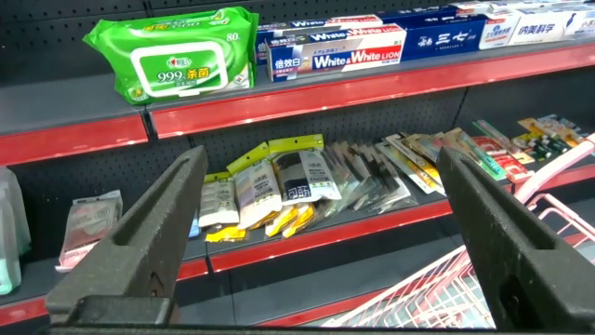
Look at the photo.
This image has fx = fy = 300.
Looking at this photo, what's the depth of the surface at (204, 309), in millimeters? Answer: 986 mm.
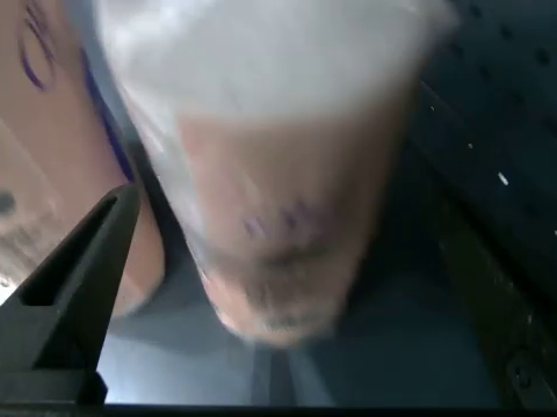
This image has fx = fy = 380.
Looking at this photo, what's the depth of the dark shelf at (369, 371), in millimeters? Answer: 201 mm.
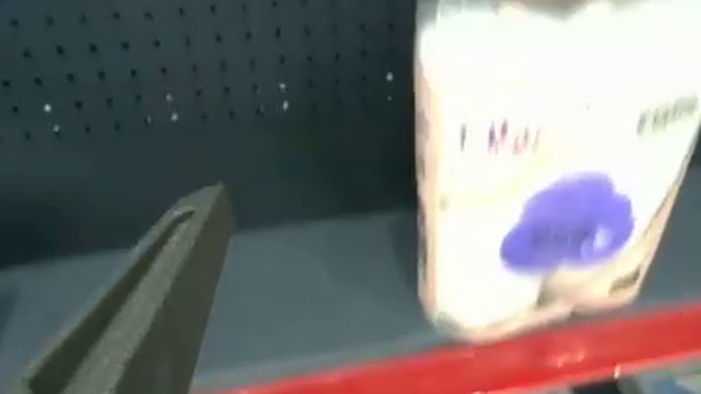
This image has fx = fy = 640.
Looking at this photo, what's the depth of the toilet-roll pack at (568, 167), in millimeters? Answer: 308 mm.
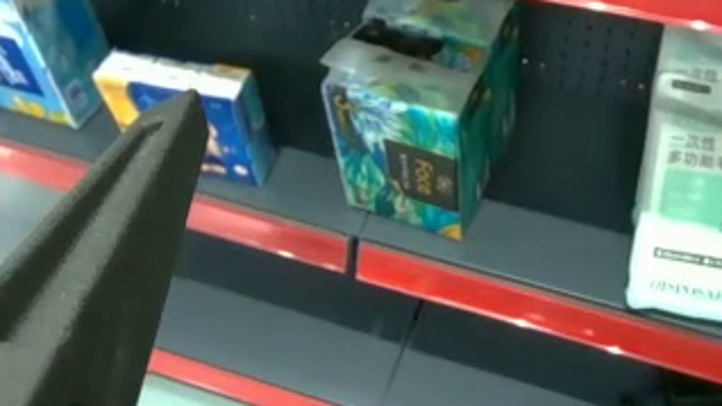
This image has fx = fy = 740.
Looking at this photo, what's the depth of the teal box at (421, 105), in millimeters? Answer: 617 mm.
